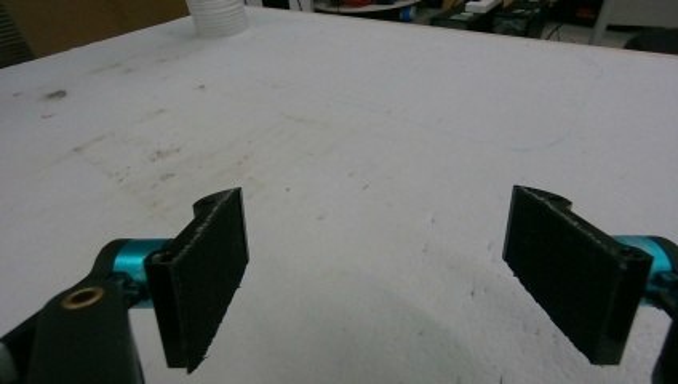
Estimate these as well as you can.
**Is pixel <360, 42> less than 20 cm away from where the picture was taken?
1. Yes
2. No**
2

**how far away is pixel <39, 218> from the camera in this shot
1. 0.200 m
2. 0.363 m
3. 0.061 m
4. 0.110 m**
1

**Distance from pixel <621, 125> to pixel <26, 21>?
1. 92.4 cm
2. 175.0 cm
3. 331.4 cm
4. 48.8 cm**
2

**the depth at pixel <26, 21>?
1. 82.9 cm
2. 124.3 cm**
2

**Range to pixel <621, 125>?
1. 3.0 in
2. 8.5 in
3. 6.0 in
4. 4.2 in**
2

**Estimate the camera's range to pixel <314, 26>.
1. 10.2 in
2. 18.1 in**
2

